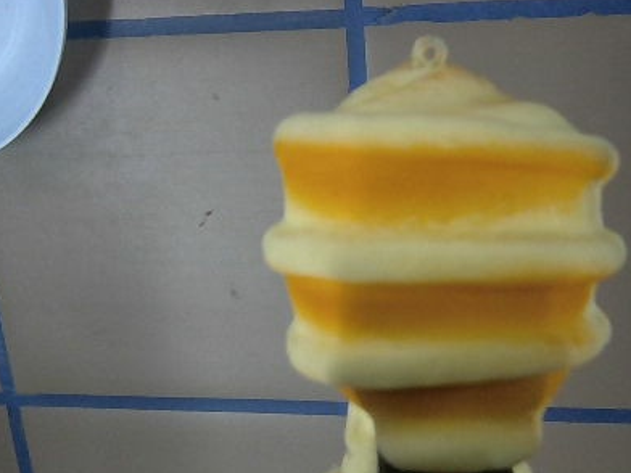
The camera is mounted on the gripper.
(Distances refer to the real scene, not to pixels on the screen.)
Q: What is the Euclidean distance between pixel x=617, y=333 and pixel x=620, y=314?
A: approximately 1.2 cm
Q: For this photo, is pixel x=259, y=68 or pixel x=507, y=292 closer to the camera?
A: pixel x=507, y=292
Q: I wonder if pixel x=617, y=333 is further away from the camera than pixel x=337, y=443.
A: nope
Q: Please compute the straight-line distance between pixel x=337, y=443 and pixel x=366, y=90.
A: approximately 39.4 cm
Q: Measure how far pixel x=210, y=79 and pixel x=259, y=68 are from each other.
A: approximately 3.0 cm
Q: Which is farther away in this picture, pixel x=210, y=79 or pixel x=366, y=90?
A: pixel x=210, y=79
